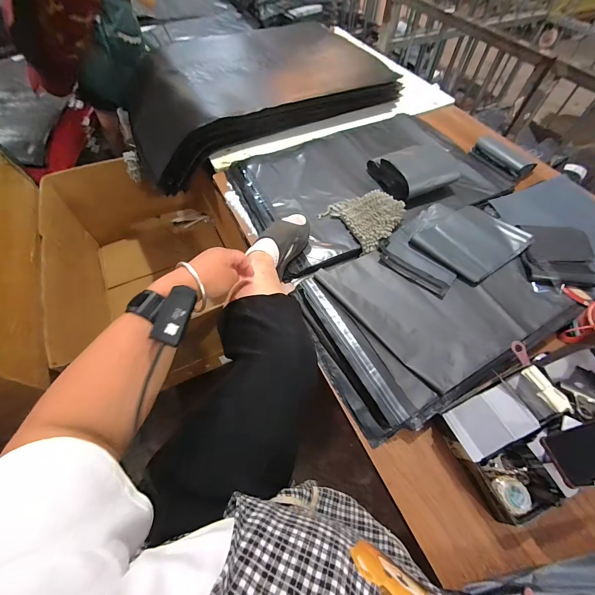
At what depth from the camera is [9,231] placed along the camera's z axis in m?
0.92

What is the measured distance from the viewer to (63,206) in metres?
1.32

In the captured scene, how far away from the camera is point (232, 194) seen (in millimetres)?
1013

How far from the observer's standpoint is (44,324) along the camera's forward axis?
2.807 feet

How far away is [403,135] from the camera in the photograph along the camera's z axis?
1.22m

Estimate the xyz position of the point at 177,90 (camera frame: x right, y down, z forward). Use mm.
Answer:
(-488, -840, 1153)

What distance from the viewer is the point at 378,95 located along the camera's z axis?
133.8cm

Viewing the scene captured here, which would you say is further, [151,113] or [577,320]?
[151,113]

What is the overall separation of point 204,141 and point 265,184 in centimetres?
32.0

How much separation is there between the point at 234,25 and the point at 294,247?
2.13 meters

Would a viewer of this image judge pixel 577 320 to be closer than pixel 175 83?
Yes

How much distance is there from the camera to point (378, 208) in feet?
2.95

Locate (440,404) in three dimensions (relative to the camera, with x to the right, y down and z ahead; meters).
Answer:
(0.314, 0.236, 0.623)

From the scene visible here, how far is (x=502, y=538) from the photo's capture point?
524mm

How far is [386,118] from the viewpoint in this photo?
131.8 centimetres

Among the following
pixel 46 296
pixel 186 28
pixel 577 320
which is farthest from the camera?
pixel 186 28

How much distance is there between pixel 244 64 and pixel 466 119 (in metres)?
1.04

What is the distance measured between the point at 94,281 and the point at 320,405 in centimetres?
119.0

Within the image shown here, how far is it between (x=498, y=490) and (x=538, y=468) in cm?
9.0

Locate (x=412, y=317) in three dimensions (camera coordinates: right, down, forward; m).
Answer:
(0.296, 0.051, 0.734)

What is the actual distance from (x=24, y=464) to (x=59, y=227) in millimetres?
1313

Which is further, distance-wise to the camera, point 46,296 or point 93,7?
point 93,7

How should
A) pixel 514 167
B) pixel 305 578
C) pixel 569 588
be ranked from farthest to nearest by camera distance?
pixel 514 167 > pixel 569 588 > pixel 305 578
